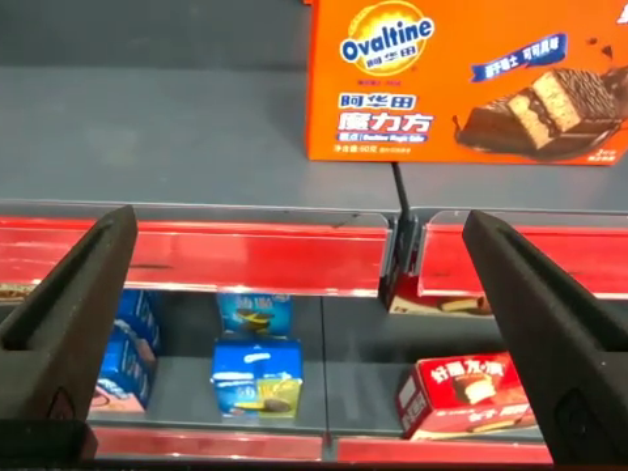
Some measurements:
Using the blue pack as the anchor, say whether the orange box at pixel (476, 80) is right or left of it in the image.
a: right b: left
a
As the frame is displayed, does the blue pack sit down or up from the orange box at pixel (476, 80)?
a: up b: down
b
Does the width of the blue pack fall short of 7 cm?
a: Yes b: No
b
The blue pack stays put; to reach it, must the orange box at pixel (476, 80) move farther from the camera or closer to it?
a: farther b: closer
a
